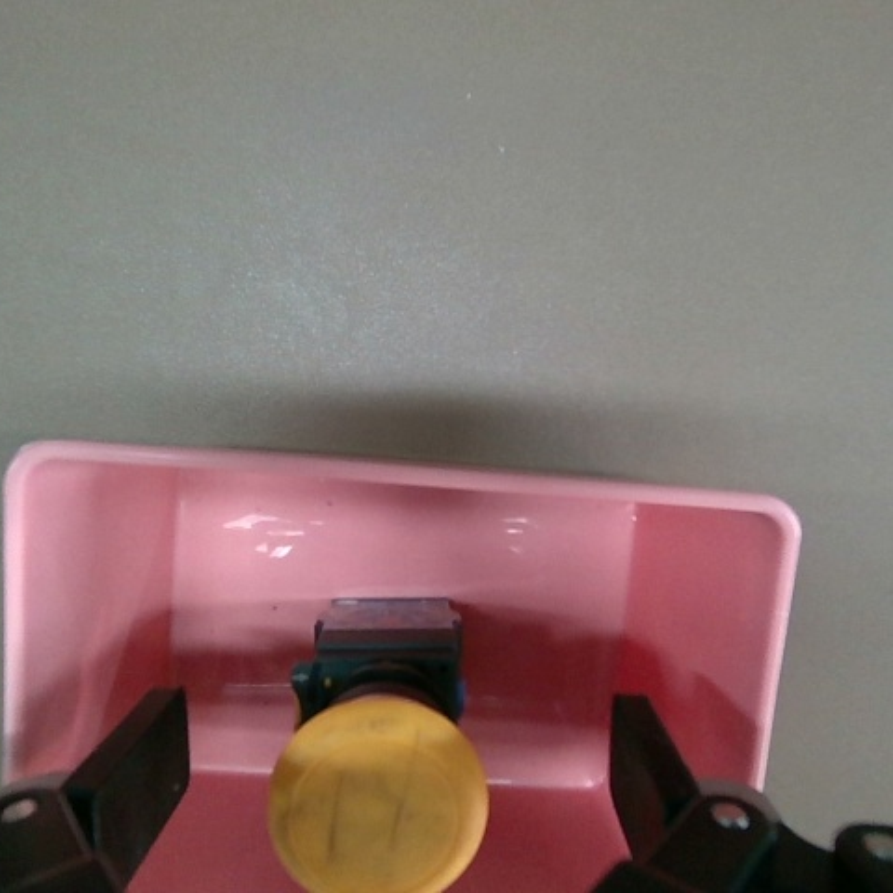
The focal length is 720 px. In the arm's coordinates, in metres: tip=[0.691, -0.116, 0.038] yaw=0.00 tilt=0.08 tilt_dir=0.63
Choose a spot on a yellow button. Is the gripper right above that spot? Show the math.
Yellow button: pixel (378, 800)
Spot straight below the gripper: (405, 711)
Error right in the picture ≈ -0.005 m
Error up in the picture ≈ 0.001 m
Picture right, in the arm's axes = (cos(yaw), sin(yaw)) = (cos(0.00), sin(0.00)) = (1.000, 0.000)
Picture up, in the arm's axes = (-sin(yaw), cos(yaw)) = (0.000, 1.000)
Move = error right * picture right + error up * picture up = -0.005 * (1.000, 0.000) + 0.001 * (0.000, 1.000) = (-0.005, 0.001) m
New position = tip + move = (0.691, -0.116) + (-0.005, 0.001) = (0.686, -0.115) m
Distance to move = sqrt((-0.005)^2 + 0.001^2) = 0.005 m
Lined up (within 0.02 m)? 0.005 < 0.02, so yes
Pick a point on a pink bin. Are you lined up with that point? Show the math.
Pink bin: pixel (95, 559)
Spot straight below the gripper: (405, 711)
Error right in the picture ≈ -0.064 m
Error up in the picture ≈ 0.038 m
Picture right, in the arm's axes = (cos(yaw), sin(yaw)) = (cos(0.00), sin(0.00)) = (1.000, 0.000)
Picture up, in the arm's axes = (-sin(yaw), cos(yaw)) = (0.000, 1.000)
Move = error right * picture right + error up * picture up = -0.064 * (1.000, 0.000) + 0.038 * (0.000, 1.000) = (-0.064, 0.038) m
New position = tip + move = (0.691, -0.116) + (-0.064, 0.038) = (0.627, -0.078) m
Distance to move = sqrt((-0.064)^2 + 0.038^2) = 0.074 m
Lined up (within 0.02 m)? 0.074 >= 0.02, so no
